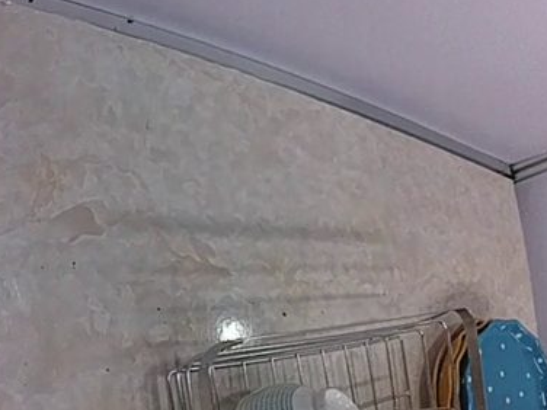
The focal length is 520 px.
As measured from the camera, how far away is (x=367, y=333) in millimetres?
531

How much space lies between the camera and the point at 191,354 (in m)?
0.406

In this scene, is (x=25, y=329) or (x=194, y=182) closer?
(x=25, y=329)

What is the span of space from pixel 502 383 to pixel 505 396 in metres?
0.017

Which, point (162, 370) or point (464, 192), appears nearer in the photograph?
point (162, 370)

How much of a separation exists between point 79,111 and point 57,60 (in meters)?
0.052

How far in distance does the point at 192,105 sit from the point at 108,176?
0.119 m

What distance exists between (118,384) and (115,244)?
110 millimetres

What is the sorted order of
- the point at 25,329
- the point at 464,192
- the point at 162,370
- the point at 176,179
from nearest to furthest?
the point at 25,329 → the point at 162,370 → the point at 176,179 → the point at 464,192

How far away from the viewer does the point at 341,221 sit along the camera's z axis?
0.562 meters

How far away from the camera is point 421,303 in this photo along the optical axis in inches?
24.06

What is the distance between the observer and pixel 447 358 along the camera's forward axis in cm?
56.4

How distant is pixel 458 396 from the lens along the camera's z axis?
0.526 meters

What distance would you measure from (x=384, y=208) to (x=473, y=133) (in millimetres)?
293

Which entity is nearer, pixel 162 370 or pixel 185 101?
pixel 162 370

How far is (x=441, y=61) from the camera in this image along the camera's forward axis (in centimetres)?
59.7

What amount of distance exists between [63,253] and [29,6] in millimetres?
241

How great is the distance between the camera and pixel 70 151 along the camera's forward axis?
1.284 ft

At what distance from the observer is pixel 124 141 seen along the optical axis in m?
0.424

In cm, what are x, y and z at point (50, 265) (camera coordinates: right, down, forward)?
(-16.5, 4.5, 35.5)

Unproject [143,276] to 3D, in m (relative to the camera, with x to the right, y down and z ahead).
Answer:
(-0.104, 0.058, 0.399)

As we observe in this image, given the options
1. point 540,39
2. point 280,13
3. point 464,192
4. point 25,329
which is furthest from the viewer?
point 464,192

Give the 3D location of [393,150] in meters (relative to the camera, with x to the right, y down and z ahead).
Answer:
(0.159, -0.072, 0.669)
